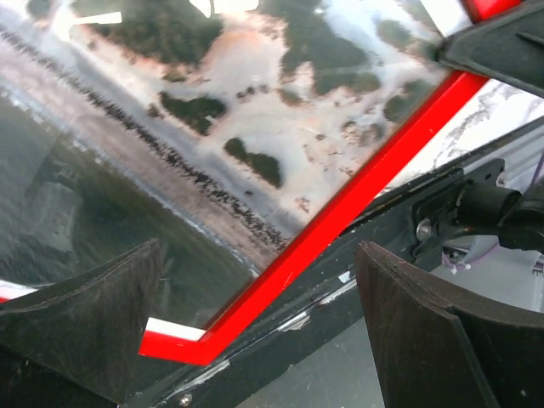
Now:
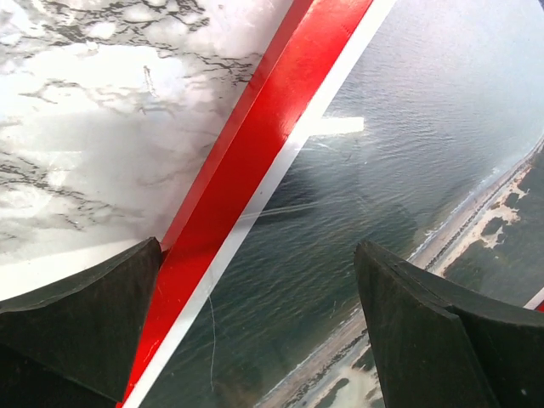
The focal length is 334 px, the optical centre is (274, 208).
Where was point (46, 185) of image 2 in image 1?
out of view
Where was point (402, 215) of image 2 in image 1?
out of view
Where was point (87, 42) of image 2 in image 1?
out of view
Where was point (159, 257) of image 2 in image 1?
on the gripper
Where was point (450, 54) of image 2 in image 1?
out of view
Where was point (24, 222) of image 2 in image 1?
out of view
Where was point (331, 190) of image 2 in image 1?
out of view
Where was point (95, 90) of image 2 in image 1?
out of view
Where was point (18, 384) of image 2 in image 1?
on the gripper
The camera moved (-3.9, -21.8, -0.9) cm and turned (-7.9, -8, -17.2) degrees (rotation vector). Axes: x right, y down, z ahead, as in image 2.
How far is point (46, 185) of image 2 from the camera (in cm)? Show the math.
Same point in image 1: out of view, so can't triangulate
Estimated depth ≈ 13.6 cm
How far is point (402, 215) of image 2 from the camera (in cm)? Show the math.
Same point in image 1: out of view, so can't triangulate
Estimated depth ≈ 20.3 cm
